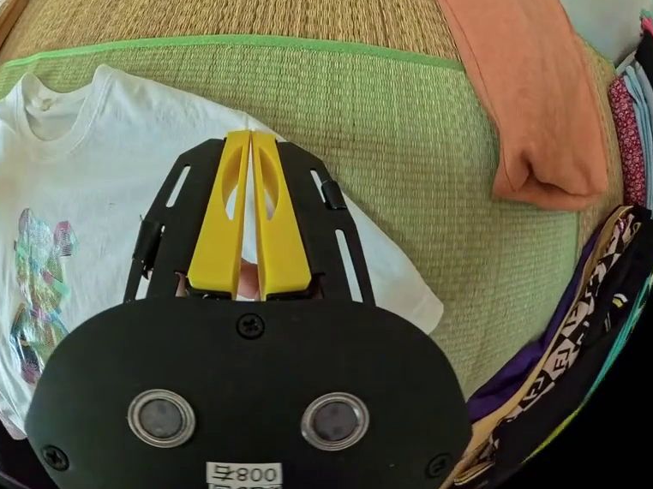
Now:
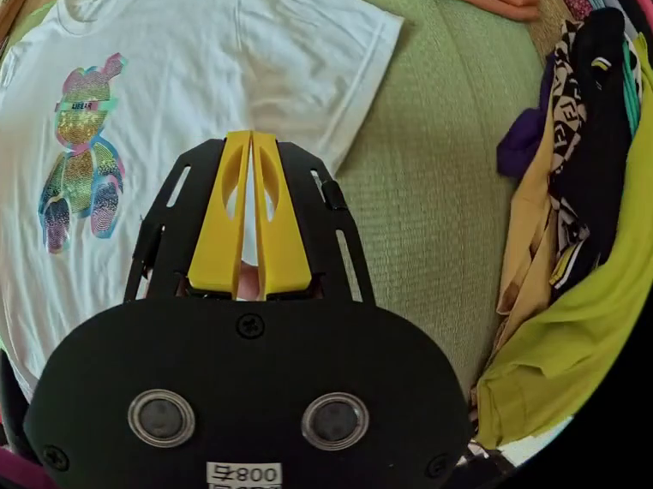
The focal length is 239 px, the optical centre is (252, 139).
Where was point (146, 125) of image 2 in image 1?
hidden
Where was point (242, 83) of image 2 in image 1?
hidden
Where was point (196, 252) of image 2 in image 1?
on the gripper
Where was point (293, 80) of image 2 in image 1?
hidden
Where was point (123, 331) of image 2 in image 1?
on the gripper
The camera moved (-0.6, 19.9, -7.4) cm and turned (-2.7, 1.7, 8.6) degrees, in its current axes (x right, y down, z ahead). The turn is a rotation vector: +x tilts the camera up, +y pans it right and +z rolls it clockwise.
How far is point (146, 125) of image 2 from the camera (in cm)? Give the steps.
Match in image 1: hidden, so can't triangulate
Depth ≈ 23.2 cm
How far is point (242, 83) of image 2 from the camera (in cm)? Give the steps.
Match in image 1: hidden, so can't triangulate
Depth ≈ 22.7 cm
